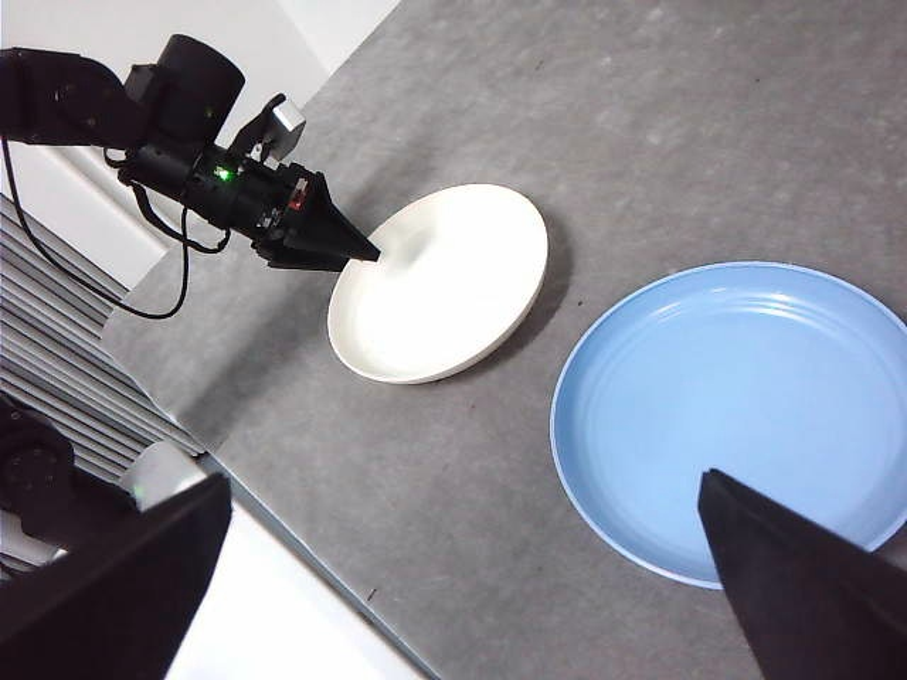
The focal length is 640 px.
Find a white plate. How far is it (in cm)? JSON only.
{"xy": [417, 315], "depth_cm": 53.1}
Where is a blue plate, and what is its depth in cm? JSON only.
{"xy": [760, 371], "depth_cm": 37.5}
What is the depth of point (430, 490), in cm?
43.8
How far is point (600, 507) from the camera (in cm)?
36.6
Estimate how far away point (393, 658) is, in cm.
38.8
